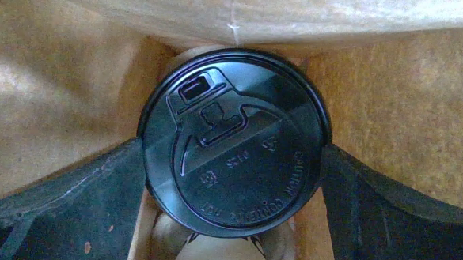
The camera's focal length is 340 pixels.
* **estimated width of the black lid (centimetres):** 7.7
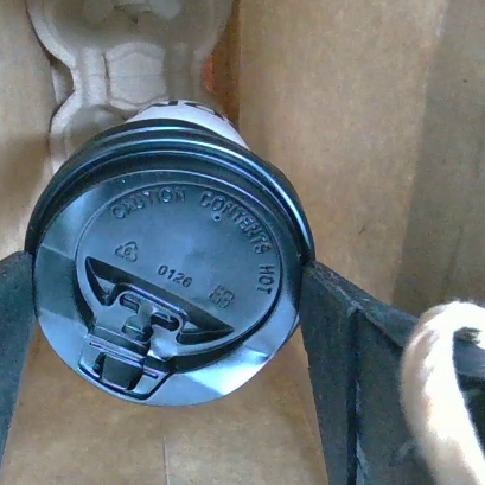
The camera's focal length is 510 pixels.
* **estimated width of the round black plastic lid (centimetres):** 7.9
